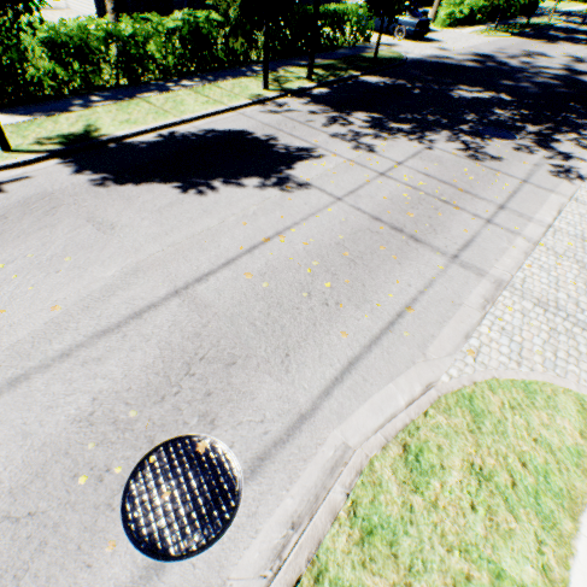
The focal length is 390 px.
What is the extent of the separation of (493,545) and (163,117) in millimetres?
11283

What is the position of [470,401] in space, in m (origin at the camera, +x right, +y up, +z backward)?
(2.21, -1.33, -4.86)

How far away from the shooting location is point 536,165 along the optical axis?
10418 millimetres

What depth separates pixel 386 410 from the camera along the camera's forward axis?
4772 millimetres

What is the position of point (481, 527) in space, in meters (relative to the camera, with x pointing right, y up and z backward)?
(1.84, -2.26, -3.88)

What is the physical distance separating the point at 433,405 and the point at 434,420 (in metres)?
0.19

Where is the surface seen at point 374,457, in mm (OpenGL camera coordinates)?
(879, -1759, -4277)

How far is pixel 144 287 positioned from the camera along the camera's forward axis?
19.4 ft

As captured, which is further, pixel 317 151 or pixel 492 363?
pixel 317 151

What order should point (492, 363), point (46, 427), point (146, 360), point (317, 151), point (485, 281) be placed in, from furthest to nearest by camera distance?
point (317, 151) → point (485, 281) → point (492, 363) → point (146, 360) → point (46, 427)

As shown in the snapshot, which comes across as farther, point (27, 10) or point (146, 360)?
point (27, 10)

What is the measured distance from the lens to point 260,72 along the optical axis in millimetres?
14383

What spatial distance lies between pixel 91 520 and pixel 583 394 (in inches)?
231

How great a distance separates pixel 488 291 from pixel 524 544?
3769mm

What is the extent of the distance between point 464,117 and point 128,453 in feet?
45.7

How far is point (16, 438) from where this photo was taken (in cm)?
420

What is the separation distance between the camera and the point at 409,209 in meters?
8.19

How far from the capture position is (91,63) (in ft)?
35.6

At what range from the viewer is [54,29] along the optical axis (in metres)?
9.89

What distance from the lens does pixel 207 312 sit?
568 cm

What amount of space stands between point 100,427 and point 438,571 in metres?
3.64

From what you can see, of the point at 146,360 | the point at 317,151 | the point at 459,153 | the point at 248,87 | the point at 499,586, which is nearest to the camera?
the point at 499,586

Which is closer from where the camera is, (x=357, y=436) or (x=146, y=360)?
(x=357, y=436)
